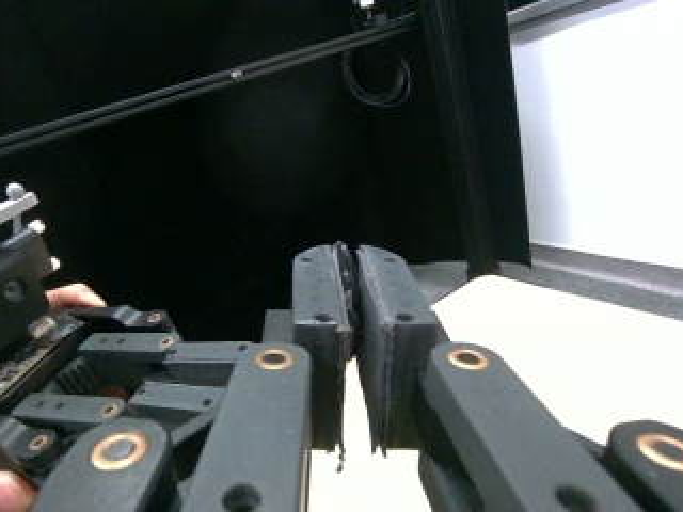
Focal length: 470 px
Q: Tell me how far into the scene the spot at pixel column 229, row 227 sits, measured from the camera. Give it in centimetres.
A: 133.4
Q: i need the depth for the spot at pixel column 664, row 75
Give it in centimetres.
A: 132.6
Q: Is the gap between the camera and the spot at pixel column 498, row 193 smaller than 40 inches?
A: No.
